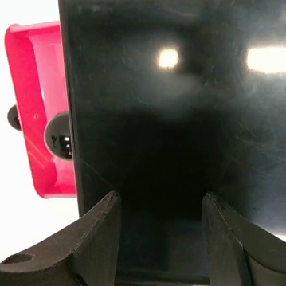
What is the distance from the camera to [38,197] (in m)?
0.38

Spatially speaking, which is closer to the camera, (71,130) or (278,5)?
(278,5)

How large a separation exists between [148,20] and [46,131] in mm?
92

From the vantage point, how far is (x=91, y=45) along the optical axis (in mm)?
141

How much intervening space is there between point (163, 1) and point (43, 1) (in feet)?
0.76

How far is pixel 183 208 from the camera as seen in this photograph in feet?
0.50

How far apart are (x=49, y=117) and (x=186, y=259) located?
0.23 metres

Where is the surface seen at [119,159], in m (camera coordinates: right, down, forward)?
(-0.011, 0.008, 0.151)

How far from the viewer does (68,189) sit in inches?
13.34

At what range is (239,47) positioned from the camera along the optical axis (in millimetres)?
129

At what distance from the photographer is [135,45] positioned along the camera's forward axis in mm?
137

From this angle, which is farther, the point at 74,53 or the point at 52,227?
the point at 52,227

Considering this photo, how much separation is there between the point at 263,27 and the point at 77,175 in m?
0.11

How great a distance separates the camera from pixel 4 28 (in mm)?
336

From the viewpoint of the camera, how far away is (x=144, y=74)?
13.9cm

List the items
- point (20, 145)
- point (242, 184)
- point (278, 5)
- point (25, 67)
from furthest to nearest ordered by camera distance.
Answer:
1. point (20, 145)
2. point (25, 67)
3. point (242, 184)
4. point (278, 5)

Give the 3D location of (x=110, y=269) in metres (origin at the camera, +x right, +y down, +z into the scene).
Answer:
(-0.012, 0.047, 0.117)
